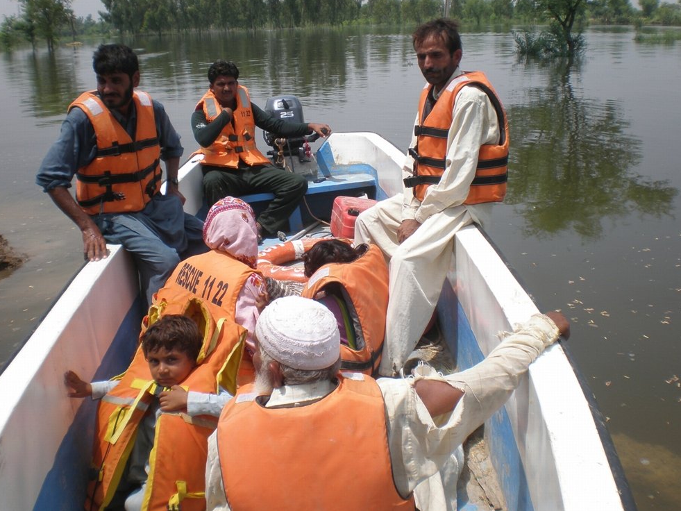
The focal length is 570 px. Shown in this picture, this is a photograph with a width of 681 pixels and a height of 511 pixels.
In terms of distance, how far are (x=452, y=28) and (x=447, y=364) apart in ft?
5.32

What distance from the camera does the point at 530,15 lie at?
27135mm

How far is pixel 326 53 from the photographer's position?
2806 centimetres

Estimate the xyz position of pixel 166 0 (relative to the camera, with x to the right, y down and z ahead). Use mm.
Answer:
(-19703, -28852, 64478)

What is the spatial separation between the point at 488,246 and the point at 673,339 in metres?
2.96

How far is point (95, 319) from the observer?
2.27 m

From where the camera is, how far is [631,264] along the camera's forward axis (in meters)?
5.88

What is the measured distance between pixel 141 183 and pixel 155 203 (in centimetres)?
17

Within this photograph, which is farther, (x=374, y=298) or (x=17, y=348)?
(x=374, y=298)

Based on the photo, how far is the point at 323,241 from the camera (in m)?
2.62

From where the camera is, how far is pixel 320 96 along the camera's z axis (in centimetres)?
1567

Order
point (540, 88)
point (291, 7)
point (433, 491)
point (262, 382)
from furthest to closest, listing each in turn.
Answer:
point (291, 7) → point (540, 88) → point (433, 491) → point (262, 382)

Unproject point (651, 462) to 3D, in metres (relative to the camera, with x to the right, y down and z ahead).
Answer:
(1.83, 1.21, 3.38)

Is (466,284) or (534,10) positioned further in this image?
(534,10)

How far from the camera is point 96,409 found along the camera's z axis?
2135 millimetres

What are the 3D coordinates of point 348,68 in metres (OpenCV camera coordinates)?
(0.32, -7.22, 22.02)

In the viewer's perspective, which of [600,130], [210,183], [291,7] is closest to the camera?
[210,183]

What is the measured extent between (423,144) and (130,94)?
148cm

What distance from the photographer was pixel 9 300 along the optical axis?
18.8ft

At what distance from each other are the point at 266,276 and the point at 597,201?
649cm

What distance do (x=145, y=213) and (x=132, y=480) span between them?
152 cm

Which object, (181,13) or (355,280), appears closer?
(355,280)

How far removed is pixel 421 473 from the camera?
4.43 feet
